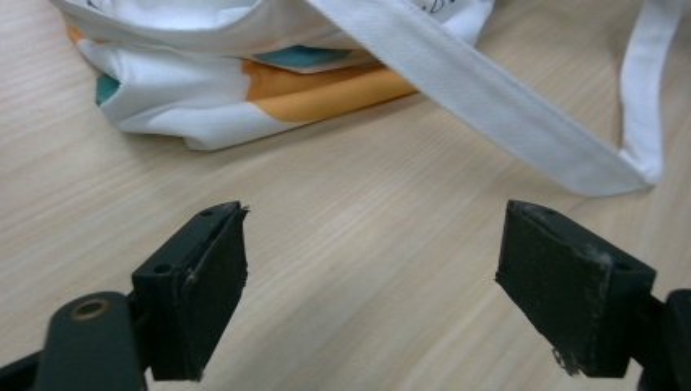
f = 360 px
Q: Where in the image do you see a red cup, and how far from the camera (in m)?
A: No red cup visible.
